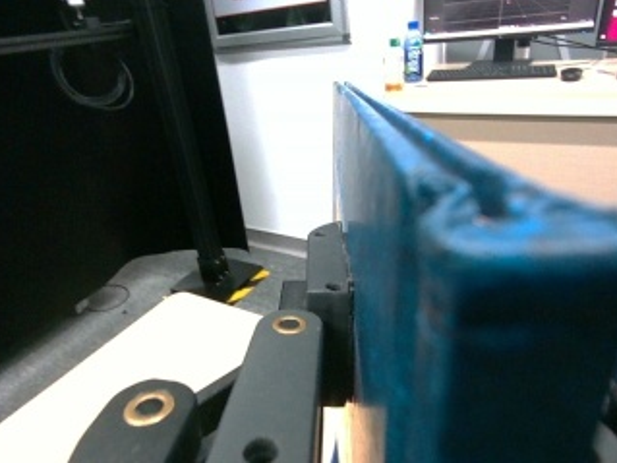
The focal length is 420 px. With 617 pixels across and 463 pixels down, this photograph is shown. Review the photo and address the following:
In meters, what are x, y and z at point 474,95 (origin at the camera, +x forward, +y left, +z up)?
(1.308, -0.528, 0.430)

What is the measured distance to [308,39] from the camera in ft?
4.897

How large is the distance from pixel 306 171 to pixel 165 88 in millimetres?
622

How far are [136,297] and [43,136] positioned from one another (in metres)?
0.772

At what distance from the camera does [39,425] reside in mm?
544

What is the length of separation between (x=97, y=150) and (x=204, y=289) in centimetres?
69.6

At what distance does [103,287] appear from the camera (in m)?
1.970

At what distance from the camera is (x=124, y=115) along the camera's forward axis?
5.361 ft

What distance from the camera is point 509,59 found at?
5.344 feet

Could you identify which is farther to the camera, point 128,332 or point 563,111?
point 563,111

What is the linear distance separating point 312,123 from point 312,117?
0.023 meters

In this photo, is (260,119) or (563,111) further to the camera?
(260,119)

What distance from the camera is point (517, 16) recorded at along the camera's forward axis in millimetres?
1500

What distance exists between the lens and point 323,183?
1.750 metres

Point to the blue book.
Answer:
[455, 289]

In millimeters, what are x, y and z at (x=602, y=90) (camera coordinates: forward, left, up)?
(1181, -857, 412)

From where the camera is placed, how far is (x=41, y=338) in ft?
5.616
